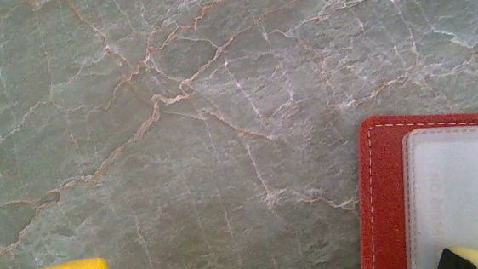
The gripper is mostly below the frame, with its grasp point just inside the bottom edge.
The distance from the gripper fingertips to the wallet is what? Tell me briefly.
Roughly 5.8 cm.
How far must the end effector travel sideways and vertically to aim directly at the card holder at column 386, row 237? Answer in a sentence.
Go 3.5 cm to the right and 0.0 cm up.
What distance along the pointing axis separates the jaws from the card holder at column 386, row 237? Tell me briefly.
Approximately 1.2 cm.
